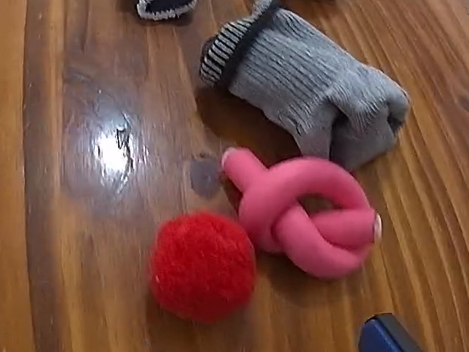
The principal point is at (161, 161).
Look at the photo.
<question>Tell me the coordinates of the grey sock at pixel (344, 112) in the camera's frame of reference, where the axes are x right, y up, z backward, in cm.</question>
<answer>(6.9, 2.9, -16.9)</answer>
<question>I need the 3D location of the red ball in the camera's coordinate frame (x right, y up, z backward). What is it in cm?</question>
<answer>(1.0, -2.8, -14.6)</answer>
